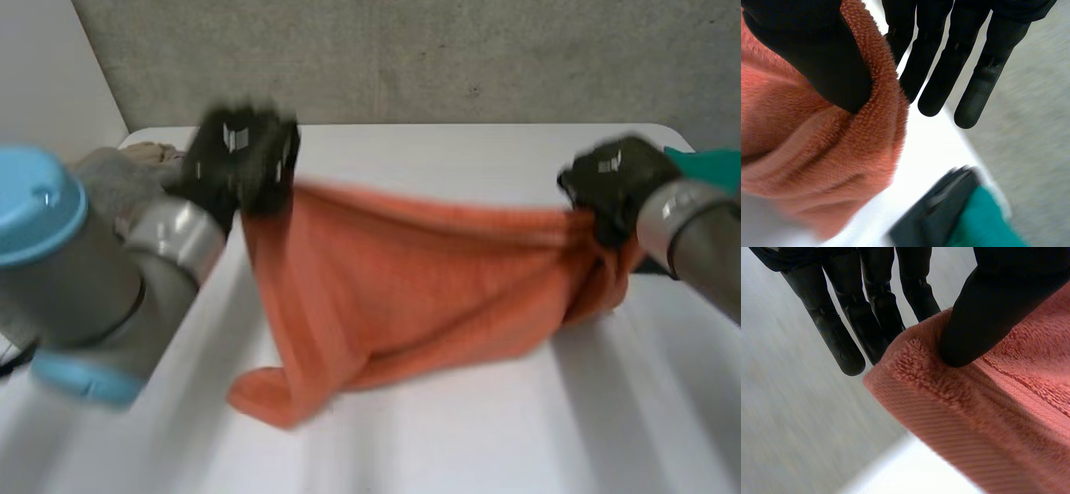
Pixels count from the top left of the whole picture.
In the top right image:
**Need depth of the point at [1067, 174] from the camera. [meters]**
0.546

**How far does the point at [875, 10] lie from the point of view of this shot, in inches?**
25.9

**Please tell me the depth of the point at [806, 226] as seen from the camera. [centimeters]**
21.6

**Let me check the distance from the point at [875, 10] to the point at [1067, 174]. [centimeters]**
74.5

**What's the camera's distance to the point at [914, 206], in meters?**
0.337

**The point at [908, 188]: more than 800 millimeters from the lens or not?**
No.

